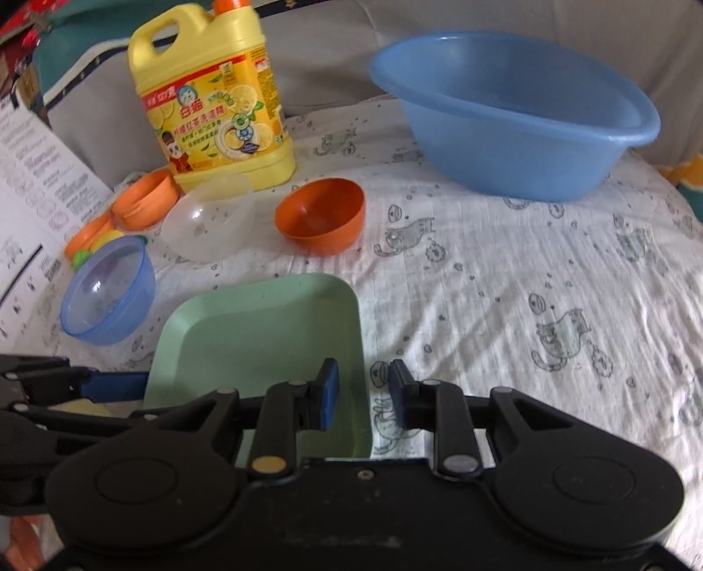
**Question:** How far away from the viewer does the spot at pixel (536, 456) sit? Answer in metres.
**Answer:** around 0.053 metres

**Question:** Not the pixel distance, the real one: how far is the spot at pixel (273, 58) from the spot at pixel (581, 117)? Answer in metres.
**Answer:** around 0.394 metres

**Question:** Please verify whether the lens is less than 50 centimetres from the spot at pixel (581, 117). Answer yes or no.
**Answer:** yes

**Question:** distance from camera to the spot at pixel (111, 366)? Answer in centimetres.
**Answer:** around 19.8 centimetres

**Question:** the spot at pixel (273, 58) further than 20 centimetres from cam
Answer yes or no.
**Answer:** yes

